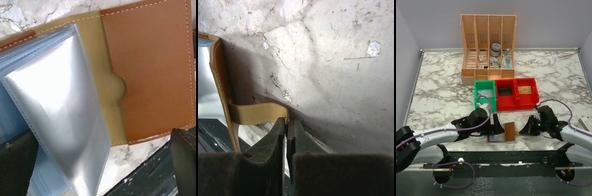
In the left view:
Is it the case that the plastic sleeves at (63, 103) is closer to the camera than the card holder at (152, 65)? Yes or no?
yes

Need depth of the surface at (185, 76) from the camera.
approx. 18.4 centimetres

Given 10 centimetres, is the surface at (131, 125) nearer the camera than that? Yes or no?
no

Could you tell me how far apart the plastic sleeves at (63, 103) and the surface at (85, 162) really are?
approx. 4.0 centimetres

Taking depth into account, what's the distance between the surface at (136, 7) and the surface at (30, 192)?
approx. 12.8 centimetres

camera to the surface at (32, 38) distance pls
approx. 15.2 centimetres

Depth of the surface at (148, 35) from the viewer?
approx. 17.2 centimetres

